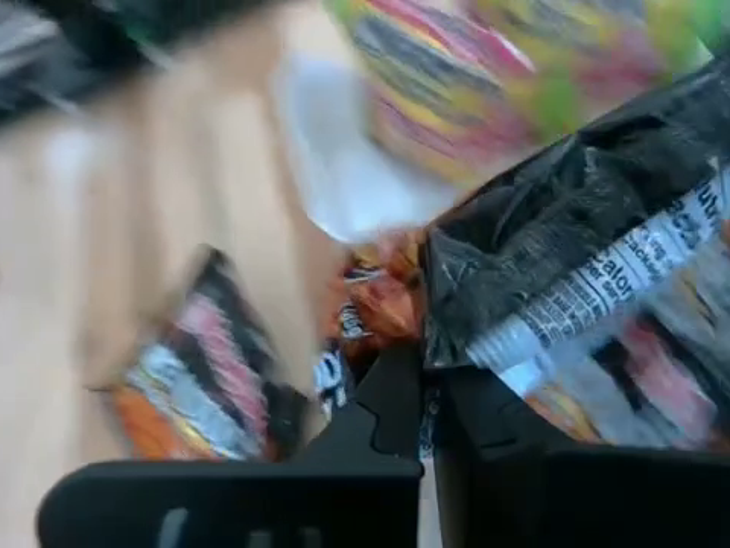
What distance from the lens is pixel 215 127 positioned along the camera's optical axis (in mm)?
436

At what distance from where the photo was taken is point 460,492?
6.9cm

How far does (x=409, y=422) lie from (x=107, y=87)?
55.6 cm

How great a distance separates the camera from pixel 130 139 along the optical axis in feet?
1.513

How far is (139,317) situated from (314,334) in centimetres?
14.3

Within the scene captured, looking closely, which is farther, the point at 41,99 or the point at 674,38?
the point at 41,99

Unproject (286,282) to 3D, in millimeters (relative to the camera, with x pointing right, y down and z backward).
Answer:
(-54, 6, -341)

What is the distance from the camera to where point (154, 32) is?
0.486 metres

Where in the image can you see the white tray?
(342, 152)

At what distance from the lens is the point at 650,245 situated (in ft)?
0.371

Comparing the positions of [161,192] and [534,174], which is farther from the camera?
[161,192]

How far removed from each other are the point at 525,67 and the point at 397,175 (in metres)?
0.124

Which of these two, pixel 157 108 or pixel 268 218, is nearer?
pixel 268 218

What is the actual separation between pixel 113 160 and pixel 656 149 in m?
0.459

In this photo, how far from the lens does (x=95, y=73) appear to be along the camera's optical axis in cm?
49.5

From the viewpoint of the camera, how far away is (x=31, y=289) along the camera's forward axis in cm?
40.3

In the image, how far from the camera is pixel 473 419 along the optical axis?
2.67 inches

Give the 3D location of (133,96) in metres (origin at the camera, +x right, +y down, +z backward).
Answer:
(-0.234, -0.179, -0.491)
